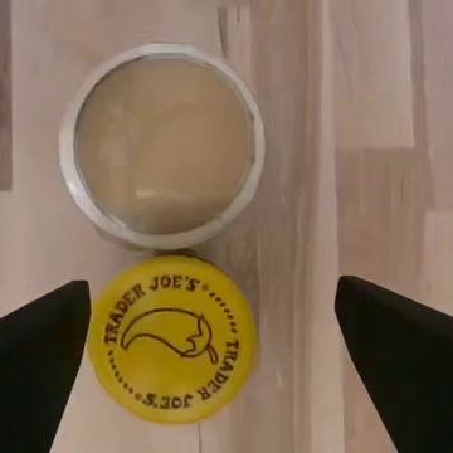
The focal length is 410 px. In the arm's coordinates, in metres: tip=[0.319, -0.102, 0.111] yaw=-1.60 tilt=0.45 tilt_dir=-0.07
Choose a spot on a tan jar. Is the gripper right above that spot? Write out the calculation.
Tan jar: at (164, 141)
Going straight down, the gripper lands at: (214, 300)
Offset right in the image: about -0.013 m
Offset up in the image: about 0.044 m
Image right, in the arm's axes = (cos(yaw), sin(yaw)) = (cos(-1.60), sin(-1.60)) = (-0.029, -1.000)
Image up, in the arm's axes = (-sin(yaw), cos(yaw)) = (1.000, -0.029)
Move = offset right * image right + offset up * image up = -0.013 * (-0.029, -1.000) + 0.044 * (1.000, -0.029) = (0.044, 0.012) m
Target = tip + move = (0.319, -0.102) + (0.044, 0.012) = (0.363, -0.090) m
Distance to move = sqrt(0.044^2 + 0.012^2) = 0.046 m
Lined up (within 0.02 m)? 0.046 >= 0.02, so no
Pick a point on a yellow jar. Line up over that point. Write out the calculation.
Yellow jar: at (171, 336)
Going straight down, the gripper lands at: (214, 300)
Offset right in the image: about -0.012 m
Offset up in the image: about -0.010 m
Image right, in the arm's axes = (cos(yaw), sin(yaw)) = (cos(-1.60), sin(-1.60)) = (-0.029, -1.000)
Image up, in the arm's axes = (-sin(yaw), cos(yaw)) = (1.000, -0.029)
Move = offset right * image right + offset up * image up = -0.012 * (-0.029, -1.000) + (-0.010) * (1.000, -0.029) = (-0.010, 0.012) m
Target = tip + move = (0.319, -0.102) + (-0.010, 0.012) = (0.309, -0.090) m
Distance to move = sqrt((-0.010)^2 + 0.012^2) = 0.016 m
Already lined up (within 0.02 m)? 0.016 < 0.02, so yes
